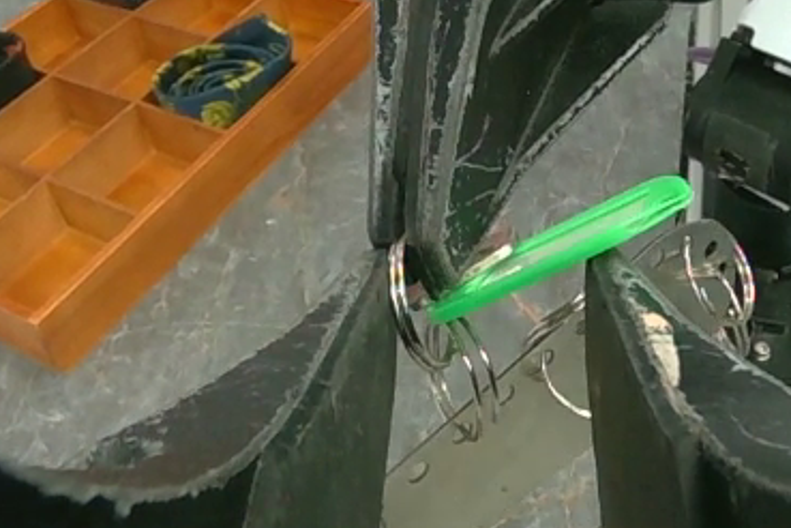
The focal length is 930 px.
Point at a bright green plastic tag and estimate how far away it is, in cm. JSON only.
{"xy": [562, 245], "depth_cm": 14.3}
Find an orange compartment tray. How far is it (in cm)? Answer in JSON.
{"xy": [61, 224], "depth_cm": 60.9}
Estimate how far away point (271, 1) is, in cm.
73.9
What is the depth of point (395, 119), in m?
0.145
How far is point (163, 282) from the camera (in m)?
0.583
